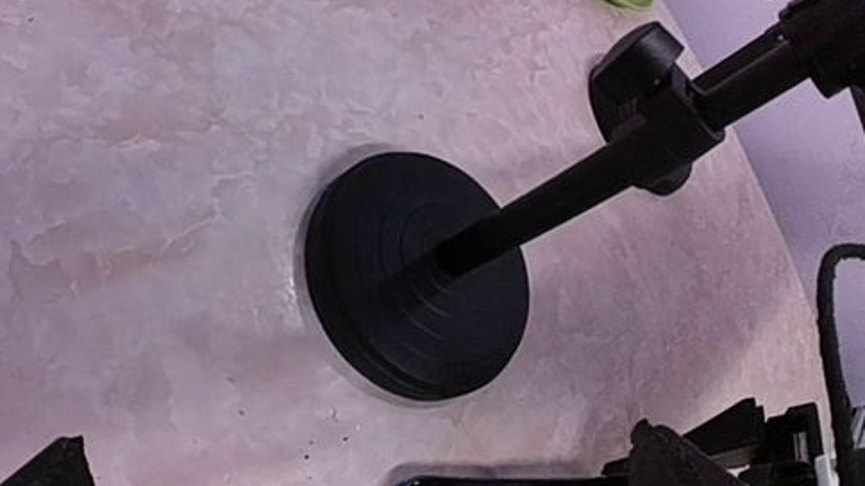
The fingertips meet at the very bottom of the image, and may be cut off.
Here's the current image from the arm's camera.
[INFO] forward reach from fingertips to the phone stand at pixel (415, 297): 5.5 in.
[INFO] lateral move to align with the phone stand at pixel (415, 297): 1.0 in to the right.
